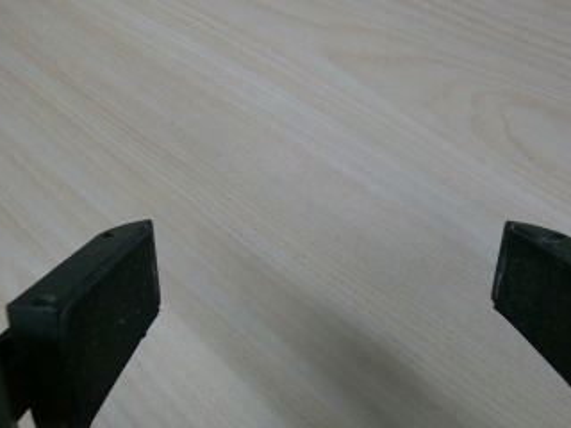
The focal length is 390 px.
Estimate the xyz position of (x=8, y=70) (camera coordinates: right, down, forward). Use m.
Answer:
(-0.161, -0.083, 0.226)

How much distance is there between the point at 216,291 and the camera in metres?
0.16

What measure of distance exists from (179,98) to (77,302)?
0.16 metres

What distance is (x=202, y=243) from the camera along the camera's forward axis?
168 mm

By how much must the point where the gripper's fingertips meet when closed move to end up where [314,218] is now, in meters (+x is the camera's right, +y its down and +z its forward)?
(0.002, -0.005, 0.054)

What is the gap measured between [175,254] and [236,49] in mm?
116

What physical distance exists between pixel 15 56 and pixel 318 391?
25.0 centimetres

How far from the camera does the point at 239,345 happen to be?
0.15m

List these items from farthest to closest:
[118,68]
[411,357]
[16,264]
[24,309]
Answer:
[118,68]
[16,264]
[411,357]
[24,309]

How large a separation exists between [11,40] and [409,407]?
0.29m

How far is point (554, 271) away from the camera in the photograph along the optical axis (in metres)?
0.08

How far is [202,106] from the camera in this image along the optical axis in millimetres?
198

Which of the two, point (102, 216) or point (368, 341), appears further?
point (102, 216)

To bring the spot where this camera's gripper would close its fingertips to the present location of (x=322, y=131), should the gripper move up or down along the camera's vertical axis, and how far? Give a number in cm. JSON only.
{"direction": "up", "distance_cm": 4.5}

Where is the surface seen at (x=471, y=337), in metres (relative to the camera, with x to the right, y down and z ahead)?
(0.068, 0.045, 0.140)

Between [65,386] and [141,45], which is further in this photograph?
[141,45]

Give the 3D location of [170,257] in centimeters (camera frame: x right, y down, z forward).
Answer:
(-4.9, 1.9, 16.7)

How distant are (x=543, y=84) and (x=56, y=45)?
0.26 m

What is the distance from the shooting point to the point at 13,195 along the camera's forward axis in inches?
7.52

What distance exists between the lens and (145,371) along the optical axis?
0.493 feet

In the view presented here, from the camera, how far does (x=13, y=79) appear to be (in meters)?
0.22

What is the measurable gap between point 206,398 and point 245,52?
0.551 feet

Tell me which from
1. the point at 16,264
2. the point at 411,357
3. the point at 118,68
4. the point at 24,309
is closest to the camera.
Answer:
the point at 24,309

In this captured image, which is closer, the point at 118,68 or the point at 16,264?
the point at 16,264

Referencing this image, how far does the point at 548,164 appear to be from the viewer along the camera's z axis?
16.1 cm

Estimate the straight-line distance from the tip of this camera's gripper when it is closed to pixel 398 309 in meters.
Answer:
0.06

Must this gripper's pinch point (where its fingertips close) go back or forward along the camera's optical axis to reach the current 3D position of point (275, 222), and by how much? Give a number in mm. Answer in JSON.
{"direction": "forward", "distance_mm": 55}
